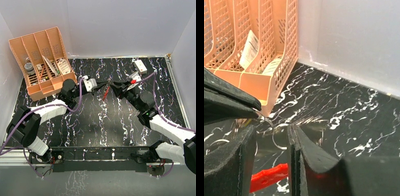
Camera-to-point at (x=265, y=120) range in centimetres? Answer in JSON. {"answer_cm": 50.7}
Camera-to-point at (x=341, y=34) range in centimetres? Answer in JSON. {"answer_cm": 61.3}
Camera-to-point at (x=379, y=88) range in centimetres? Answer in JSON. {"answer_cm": 60.4}
